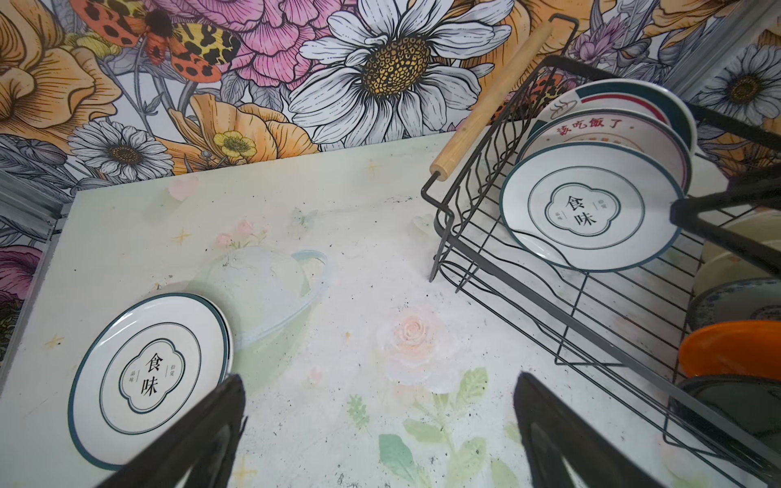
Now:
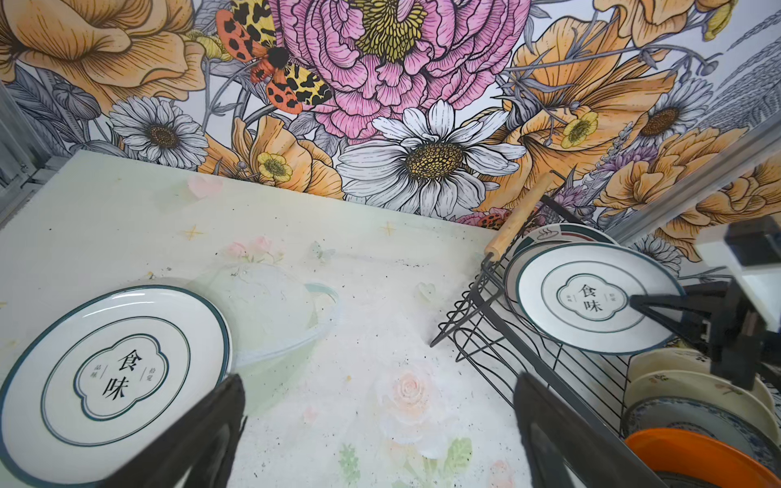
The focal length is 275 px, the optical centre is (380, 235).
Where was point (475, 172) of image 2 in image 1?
[454, 61]
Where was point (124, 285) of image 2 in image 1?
[138, 300]
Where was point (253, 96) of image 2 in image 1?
[168, 81]
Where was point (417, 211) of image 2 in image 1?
[406, 134]
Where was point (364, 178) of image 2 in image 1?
[328, 121]
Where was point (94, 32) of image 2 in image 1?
[1, 82]
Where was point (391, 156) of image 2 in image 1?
[343, 84]
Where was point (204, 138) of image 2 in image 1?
[158, 142]
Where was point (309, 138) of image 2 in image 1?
[247, 101]
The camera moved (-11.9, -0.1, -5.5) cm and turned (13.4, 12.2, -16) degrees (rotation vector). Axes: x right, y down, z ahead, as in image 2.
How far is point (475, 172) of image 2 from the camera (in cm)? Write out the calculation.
Same point in image 1: (454, 61)
Lens distortion: small, but non-square pixels can throw off triangulation
Depth by eye ≈ 53.2 cm
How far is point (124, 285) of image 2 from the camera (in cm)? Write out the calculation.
Same point in image 1: (138, 300)
Lens distortion: small
Corrected for the turn = (138, 300) rotated by (-13.4, -12.2, 16) degrees = (-40, 294)
Disparity in x = -40 - 124 = -164 px
Pixels from centre = -40 - 380 = -420 px
Depth = (focal length * move right - pixels from centre * move ahead) / disparity = (275 * (-11.9) - (-420) * (-5.5)) / (-164) = (-3272.5 - 2310) / (-164) = -5582.5 / (-164) = 34.0 cm
